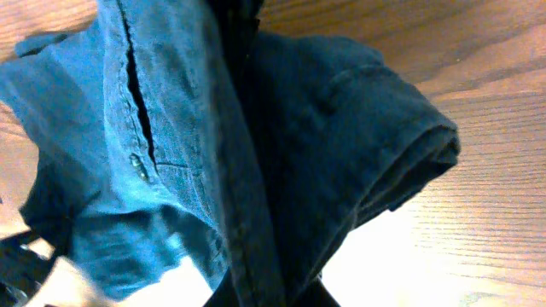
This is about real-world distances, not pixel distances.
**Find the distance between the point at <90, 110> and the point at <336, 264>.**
33.1 cm

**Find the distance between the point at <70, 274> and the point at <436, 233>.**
61.1 cm

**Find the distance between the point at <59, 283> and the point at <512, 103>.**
75.4 cm

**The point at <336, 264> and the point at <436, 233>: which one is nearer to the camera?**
the point at <436, 233>

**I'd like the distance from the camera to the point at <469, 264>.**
24.3 cm

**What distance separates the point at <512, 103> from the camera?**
18.8 cm

